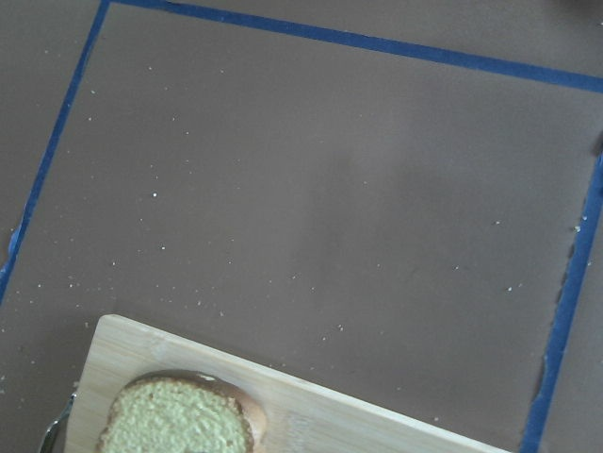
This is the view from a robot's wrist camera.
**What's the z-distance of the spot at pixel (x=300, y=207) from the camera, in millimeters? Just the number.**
317

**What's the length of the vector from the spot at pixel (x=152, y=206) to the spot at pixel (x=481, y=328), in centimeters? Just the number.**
25.6

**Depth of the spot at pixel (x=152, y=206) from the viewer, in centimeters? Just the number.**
34.4

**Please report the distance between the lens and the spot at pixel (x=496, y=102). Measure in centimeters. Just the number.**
29.7

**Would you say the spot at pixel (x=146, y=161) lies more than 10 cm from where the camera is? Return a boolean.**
true

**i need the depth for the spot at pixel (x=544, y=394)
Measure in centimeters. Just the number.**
26.8

